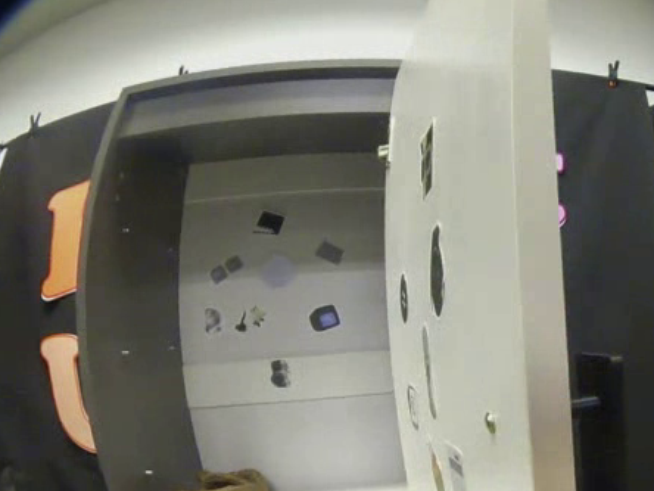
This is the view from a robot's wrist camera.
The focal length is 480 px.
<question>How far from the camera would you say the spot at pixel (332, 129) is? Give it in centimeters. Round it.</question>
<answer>66</answer>
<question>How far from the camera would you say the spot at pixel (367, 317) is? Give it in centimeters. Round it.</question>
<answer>76</answer>
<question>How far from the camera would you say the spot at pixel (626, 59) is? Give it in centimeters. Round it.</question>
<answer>117</answer>
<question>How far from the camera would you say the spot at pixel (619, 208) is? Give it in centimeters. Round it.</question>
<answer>96</answer>
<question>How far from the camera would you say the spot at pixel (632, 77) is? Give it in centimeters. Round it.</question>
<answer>114</answer>
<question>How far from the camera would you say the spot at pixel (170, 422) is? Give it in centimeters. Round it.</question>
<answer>65</answer>
